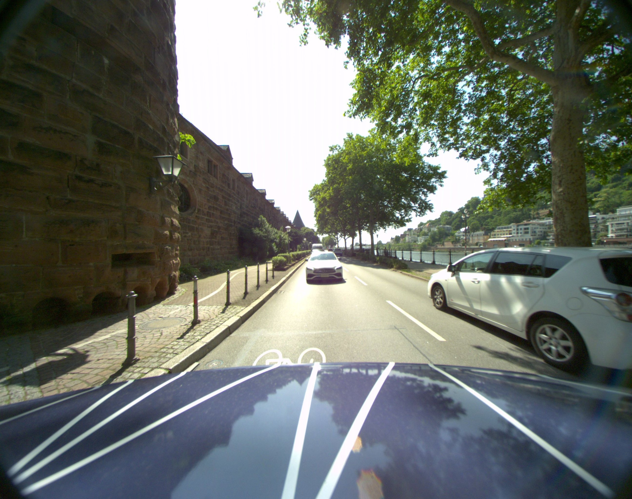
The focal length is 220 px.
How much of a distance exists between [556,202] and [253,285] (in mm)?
10346

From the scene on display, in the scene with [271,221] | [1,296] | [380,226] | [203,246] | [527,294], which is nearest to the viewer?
[527,294]

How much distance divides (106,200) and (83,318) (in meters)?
2.34

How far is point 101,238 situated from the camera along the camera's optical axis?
4.51 meters

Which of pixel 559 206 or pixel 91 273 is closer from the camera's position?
pixel 91 273

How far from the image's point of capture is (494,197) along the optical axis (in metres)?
11.1

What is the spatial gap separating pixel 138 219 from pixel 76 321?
2.36 m

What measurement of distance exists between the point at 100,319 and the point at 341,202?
29.3 metres

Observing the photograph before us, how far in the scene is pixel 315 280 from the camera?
429 inches

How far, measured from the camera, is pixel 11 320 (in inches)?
139

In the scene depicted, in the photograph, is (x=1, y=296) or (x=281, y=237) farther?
(x=281, y=237)

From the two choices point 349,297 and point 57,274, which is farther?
point 349,297

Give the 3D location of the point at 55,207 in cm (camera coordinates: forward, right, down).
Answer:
(395, -465, -79)

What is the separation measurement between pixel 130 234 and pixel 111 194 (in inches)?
35.7

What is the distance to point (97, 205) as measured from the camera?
444cm

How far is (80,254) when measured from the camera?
4180mm

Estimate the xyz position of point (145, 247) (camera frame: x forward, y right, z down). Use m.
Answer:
(5.46, -4.23, -0.11)

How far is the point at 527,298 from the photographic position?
3249mm

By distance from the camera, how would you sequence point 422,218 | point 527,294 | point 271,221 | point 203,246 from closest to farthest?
1. point 527,294
2. point 203,246
3. point 422,218
4. point 271,221

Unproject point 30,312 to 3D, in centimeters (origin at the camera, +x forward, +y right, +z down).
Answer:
(368, -475, 101)

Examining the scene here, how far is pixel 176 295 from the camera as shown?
7.51 meters

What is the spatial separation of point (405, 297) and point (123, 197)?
861 cm

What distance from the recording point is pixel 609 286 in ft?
7.84
